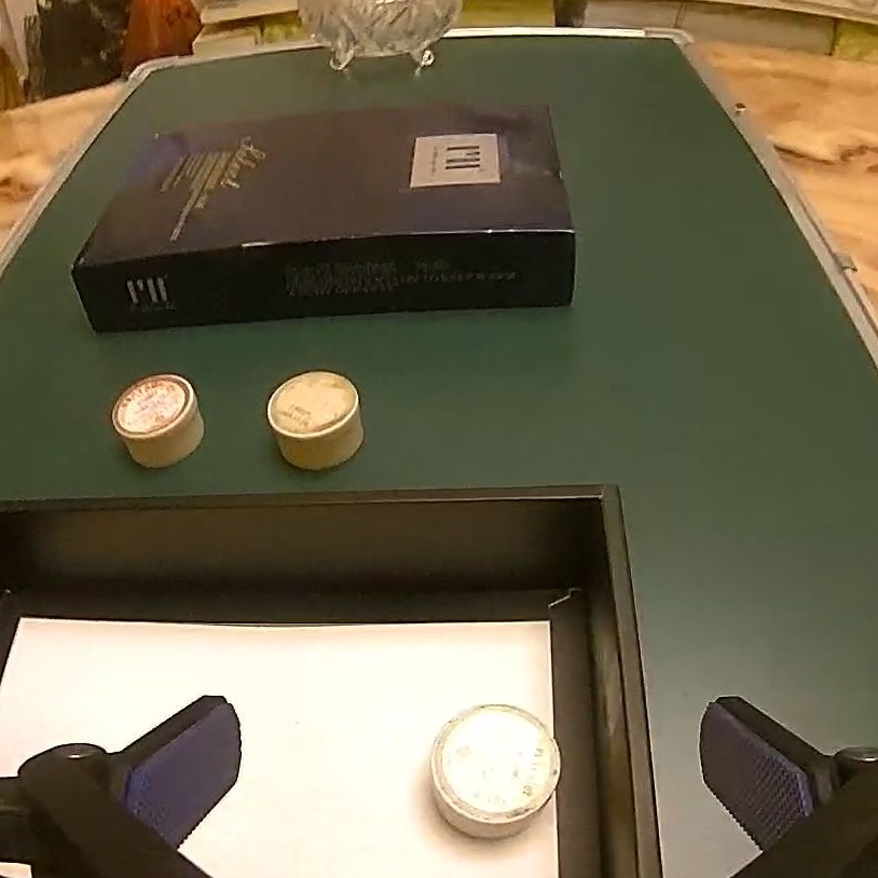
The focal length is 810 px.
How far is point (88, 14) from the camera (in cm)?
164.3
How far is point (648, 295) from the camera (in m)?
0.42
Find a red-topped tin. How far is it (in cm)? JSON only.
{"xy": [156, 417], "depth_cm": 34.4}
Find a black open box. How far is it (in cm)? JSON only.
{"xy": [620, 636], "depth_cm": 23.1}
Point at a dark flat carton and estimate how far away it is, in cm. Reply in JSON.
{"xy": [330, 225], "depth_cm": 38.9}
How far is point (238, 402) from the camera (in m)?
0.38
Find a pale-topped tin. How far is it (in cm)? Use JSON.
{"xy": [317, 417], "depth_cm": 33.9}
